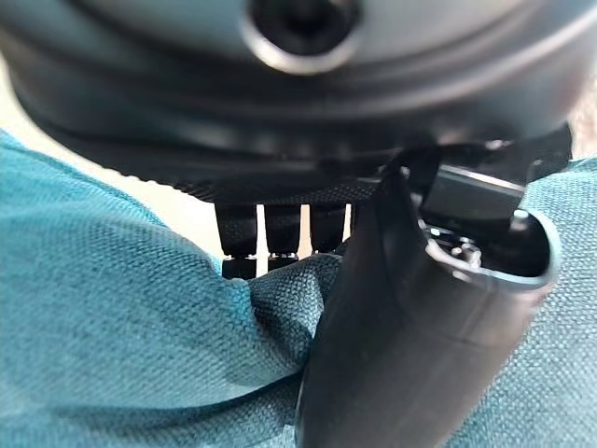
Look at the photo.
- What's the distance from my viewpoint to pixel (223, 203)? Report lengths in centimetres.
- 8.4 centimetres
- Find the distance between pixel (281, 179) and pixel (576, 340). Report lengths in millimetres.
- 113 millimetres
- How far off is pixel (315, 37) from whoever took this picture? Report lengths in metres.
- 0.044 metres
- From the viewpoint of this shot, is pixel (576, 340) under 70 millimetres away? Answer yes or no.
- No
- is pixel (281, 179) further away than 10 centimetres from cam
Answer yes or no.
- No
